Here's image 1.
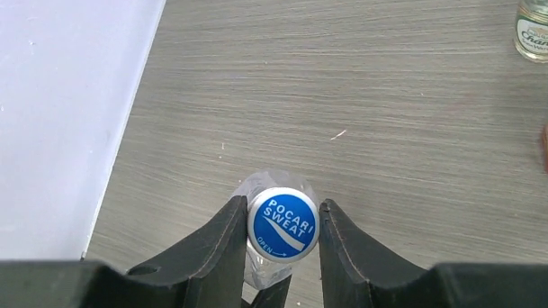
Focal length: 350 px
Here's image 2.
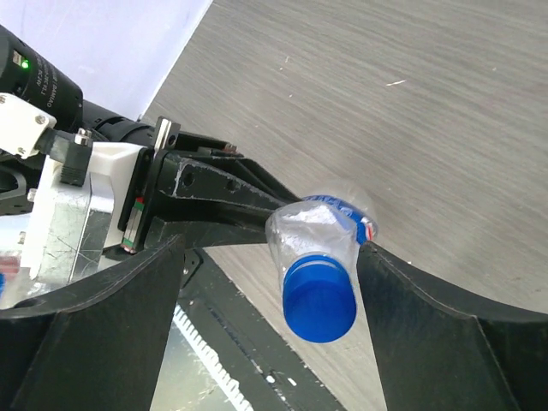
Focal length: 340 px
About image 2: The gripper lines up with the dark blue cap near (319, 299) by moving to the right.
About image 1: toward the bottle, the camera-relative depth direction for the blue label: farther
